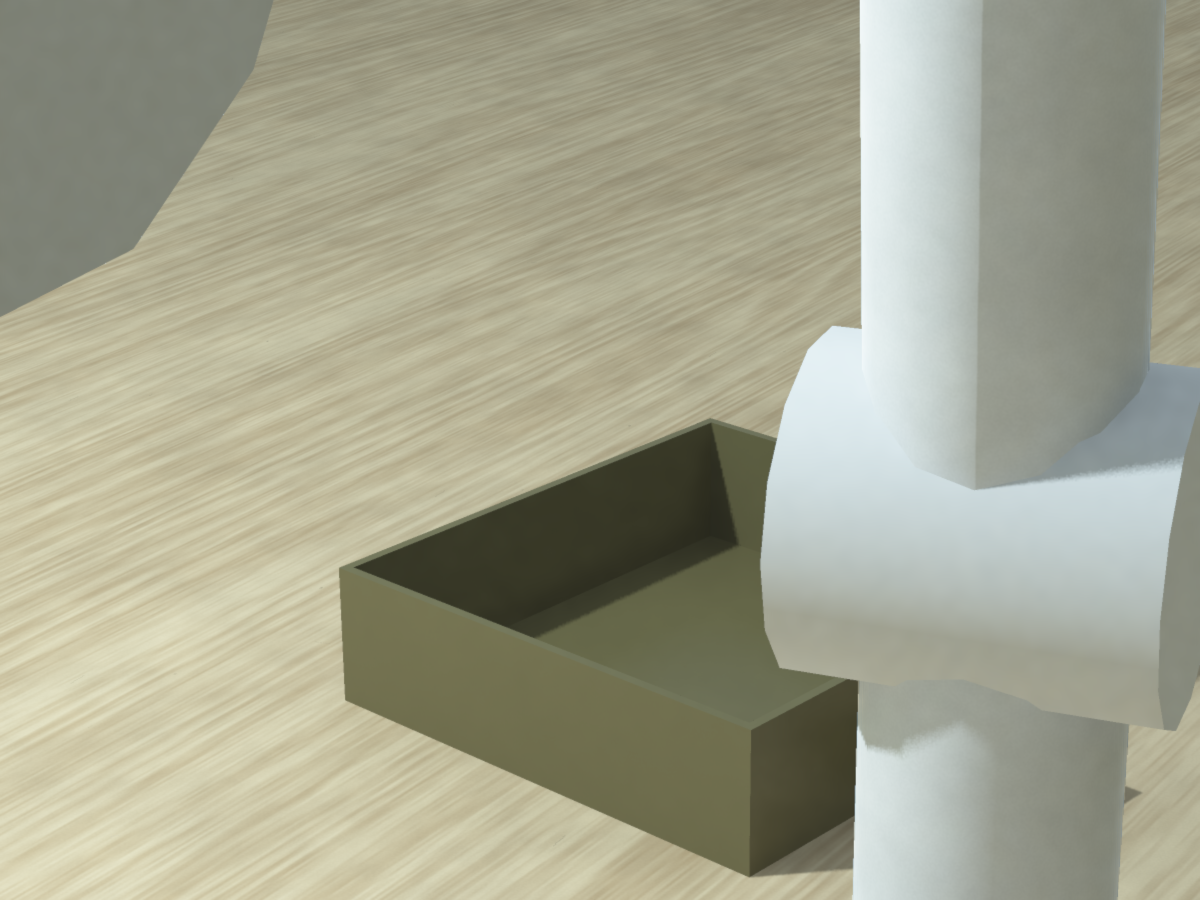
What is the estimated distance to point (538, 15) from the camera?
2.317 m

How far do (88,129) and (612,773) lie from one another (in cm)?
82.0

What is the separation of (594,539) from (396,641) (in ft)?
0.482

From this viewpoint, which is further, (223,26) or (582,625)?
(582,625)

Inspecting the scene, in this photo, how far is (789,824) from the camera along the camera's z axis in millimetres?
988

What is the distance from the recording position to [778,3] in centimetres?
235.3

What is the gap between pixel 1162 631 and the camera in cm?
72.3

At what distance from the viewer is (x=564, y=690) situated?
101.8 centimetres

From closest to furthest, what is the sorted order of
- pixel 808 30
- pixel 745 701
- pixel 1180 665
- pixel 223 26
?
pixel 223 26
pixel 1180 665
pixel 745 701
pixel 808 30

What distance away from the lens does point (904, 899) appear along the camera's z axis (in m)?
0.793

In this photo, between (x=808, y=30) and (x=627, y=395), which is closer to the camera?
(x=627, y=395)

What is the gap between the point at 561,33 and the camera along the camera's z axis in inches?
88.65

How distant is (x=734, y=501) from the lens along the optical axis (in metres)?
1.244

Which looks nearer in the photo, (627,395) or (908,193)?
(908,193)

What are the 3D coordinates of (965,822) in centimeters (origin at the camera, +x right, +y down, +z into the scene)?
(10.2, 10.4, 77.3)

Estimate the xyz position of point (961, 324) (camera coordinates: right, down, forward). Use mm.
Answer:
(94, -33, 715)

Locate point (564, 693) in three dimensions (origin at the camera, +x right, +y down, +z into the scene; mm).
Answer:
(-13, 90, 1019)

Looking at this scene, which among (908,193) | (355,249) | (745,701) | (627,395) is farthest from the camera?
(355,249)

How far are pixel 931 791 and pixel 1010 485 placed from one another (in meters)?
0.098

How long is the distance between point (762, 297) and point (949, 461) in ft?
2.846

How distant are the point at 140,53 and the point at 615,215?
5.088ft

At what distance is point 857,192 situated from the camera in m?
1.802

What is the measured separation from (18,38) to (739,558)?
1.047 metres
